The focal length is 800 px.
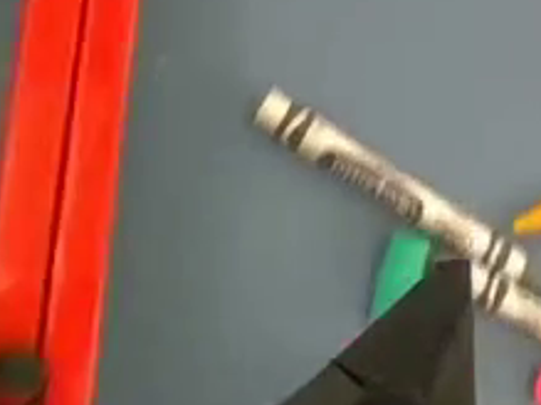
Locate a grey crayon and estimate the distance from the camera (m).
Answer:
(428, 208), 0.198 m

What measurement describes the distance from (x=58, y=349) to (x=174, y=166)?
0.052 metres

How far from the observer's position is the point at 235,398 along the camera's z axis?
0.195 m

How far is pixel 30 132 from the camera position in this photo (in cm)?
16.3

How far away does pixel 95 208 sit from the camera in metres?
0.167

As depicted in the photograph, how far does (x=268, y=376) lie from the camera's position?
0.645ft

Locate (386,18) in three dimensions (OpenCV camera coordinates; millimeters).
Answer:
(30, -48, 207)

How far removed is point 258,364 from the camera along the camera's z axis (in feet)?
0.644

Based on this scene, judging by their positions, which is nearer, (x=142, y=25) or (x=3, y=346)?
(x=3, y=346)

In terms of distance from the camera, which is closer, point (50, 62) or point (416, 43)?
point (50, 62)

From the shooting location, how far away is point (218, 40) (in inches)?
7.87

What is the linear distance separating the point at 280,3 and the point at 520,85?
67mm

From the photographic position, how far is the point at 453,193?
20.6 cm

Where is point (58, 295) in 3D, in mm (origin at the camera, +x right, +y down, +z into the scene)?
(-37, 17, 162)

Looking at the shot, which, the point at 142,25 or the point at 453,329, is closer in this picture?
the point at 453,329

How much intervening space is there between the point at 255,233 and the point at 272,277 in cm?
1.1

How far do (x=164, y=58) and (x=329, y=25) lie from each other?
0.041 meters

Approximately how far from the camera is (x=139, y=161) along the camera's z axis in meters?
0.195
